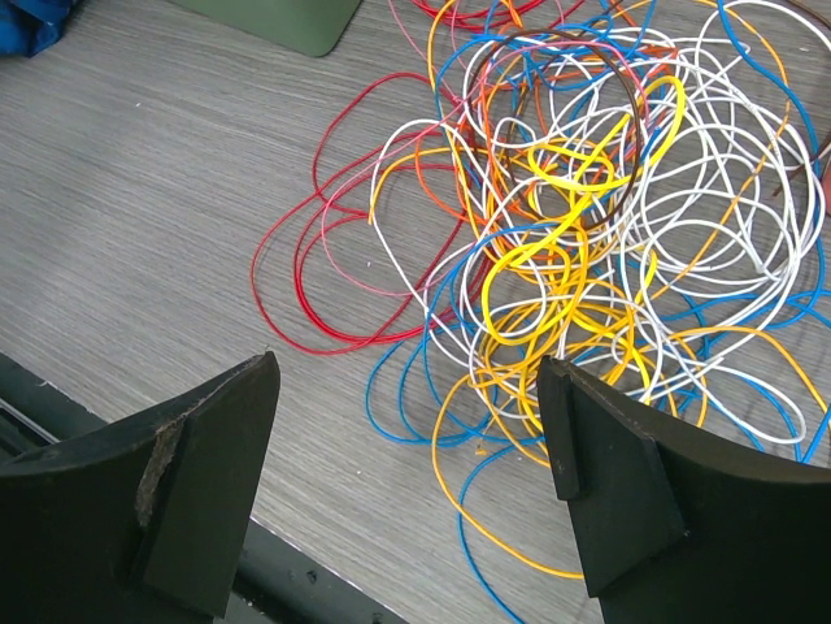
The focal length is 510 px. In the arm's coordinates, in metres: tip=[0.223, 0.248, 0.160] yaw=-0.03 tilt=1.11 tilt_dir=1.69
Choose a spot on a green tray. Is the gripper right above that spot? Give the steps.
Green tray: pixel (307, 26)
Where the gripper would land: (478, 395)
Error right in the picture ≈ -0.102 m
Error up in the picture ≈ 0.230 m
Picture right, in the arm's axes = (cos(yaw), sin(yaw)) = (cos(-0.03), sin(-0.03)) = (1.000, -0.030)
Picture up, in the arm's axes = (-sin(yaw), cos(yaw)) = (0.030, 1.000)
Move = error right × picture right + error up × picture up = -0.102 × (1.000, -0.030) + 0.230 × (0.030, 1.000) = (-0.095, 0.233) m
New position = tip + move = (0.223, 0.248) + (-0.095, 0.233) = (0.128, 0.481) m
Distance to move = √((-0.095)² + 0.233²) = 0.252 m
Lined up (within 0.02 m)? 0.252 ≥ 0.02, so no
